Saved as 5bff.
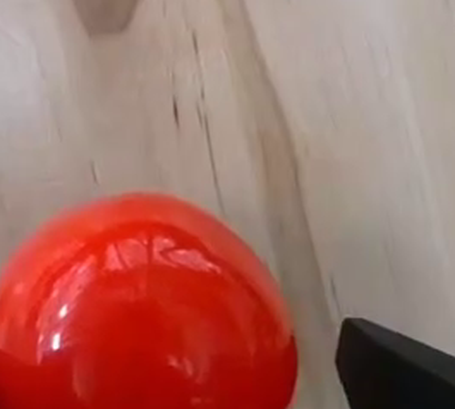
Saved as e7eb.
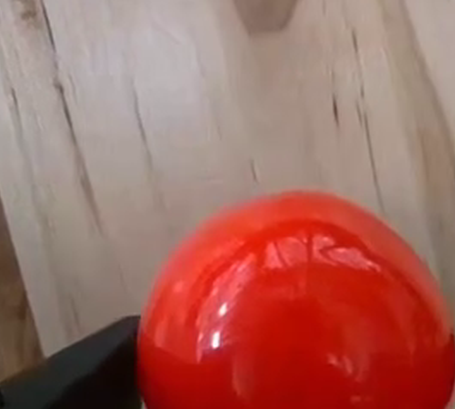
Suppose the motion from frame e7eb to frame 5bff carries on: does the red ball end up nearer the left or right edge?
left
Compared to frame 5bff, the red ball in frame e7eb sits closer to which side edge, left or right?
right
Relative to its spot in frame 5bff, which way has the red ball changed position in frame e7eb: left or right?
right
